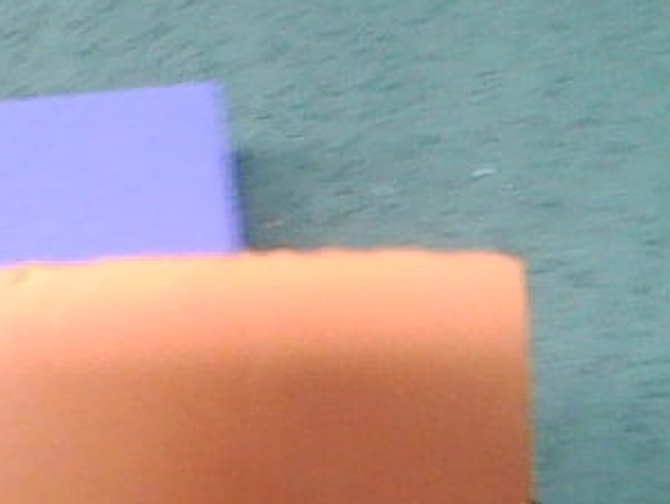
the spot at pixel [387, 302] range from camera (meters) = 0.090
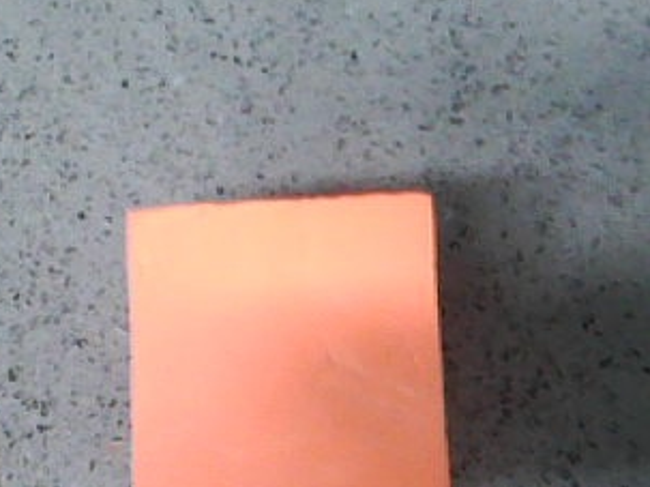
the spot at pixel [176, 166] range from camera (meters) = 0.270
